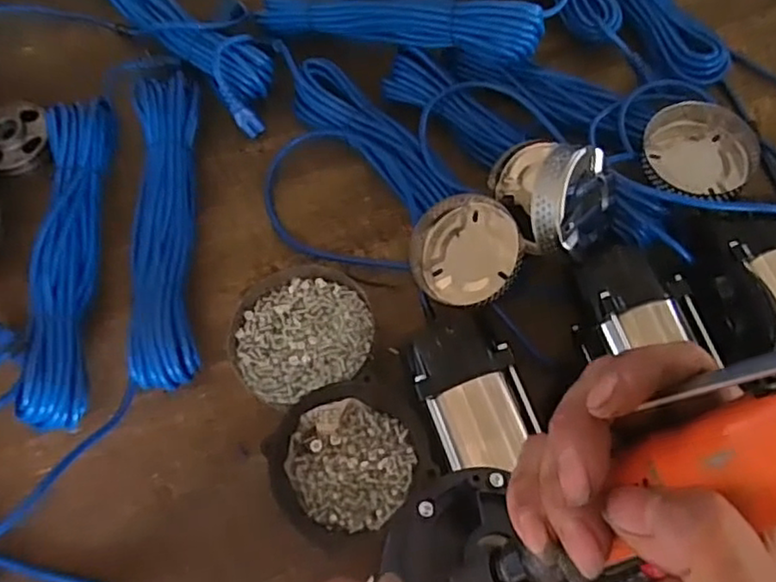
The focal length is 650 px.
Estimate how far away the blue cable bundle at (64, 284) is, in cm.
64.9
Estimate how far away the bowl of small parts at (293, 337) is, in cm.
62.8
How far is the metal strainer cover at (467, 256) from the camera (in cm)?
61.7
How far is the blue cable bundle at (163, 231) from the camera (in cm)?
66.4
